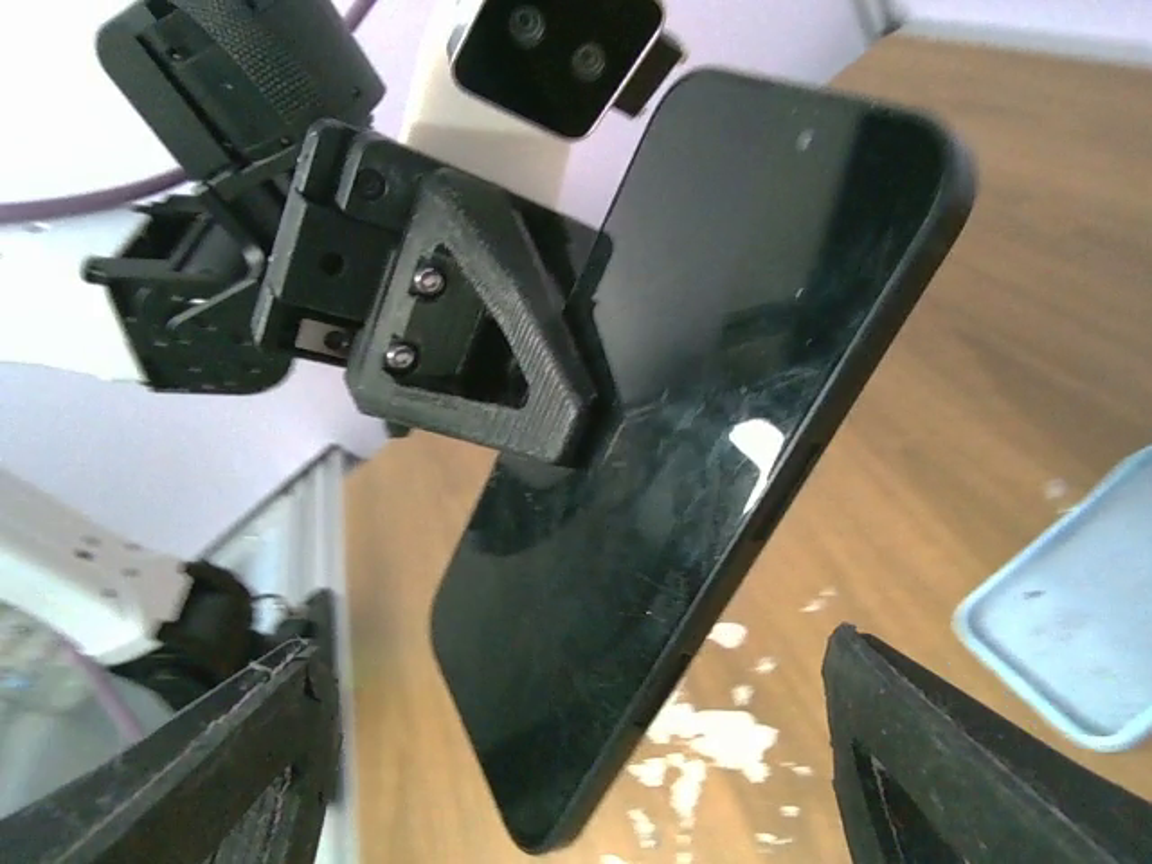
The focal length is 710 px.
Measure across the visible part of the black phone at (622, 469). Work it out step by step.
Physical span ≈ 14.3 cm
Opposite edges: (465, 726), (852, 98)
Span in the image = √((852 - 465)² + (726 - 98)²) = 738 px
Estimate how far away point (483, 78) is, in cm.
16.8
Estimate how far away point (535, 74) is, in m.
0.17
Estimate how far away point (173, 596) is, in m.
0.45
